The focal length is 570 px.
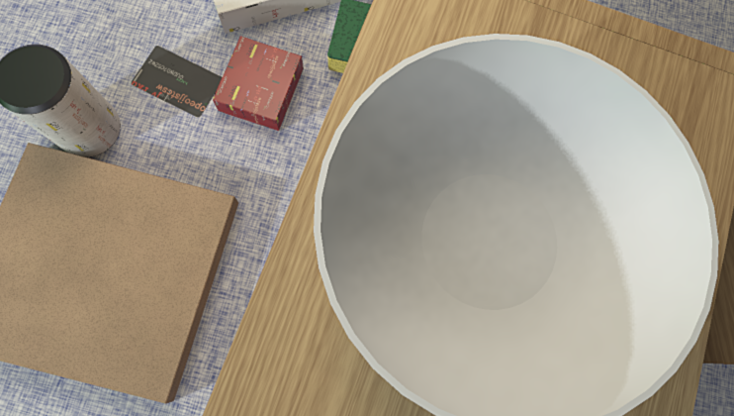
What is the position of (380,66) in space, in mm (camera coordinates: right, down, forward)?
(8, -84, 336)

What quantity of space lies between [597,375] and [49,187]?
0.53 meters

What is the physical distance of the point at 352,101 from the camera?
0.33 m

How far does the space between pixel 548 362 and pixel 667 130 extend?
0.422 feet

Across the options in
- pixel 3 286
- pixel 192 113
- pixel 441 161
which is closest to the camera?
pixel 441 161

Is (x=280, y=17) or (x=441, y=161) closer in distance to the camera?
(x=441, y=161)

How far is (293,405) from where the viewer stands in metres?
0.29

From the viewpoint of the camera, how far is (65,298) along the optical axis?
0.54 meters

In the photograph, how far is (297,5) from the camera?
0.64 m

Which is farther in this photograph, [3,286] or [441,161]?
[3,286]

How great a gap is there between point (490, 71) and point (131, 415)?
18.43 inches

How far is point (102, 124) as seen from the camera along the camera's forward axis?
570 mm

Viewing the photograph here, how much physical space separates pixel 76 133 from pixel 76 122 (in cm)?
1.8

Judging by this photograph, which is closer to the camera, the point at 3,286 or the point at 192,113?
the point at 3,286

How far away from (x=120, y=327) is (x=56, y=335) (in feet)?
0.19

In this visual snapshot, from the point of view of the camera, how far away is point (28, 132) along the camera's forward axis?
1.998 feet

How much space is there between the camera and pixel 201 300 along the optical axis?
553mm

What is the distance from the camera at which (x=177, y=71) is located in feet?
2.07

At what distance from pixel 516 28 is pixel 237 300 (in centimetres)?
38.0

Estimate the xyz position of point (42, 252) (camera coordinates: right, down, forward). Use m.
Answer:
(-0.311, 0.042, 0.553)

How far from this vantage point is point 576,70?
0.29 meters

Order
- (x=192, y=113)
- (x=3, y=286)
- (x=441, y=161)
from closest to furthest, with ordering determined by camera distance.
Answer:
(x=441, y=161) → (x=3, y=286) → (x=192, y=113)

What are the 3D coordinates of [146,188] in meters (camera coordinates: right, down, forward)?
(-0.219, -0.019, 0.572)
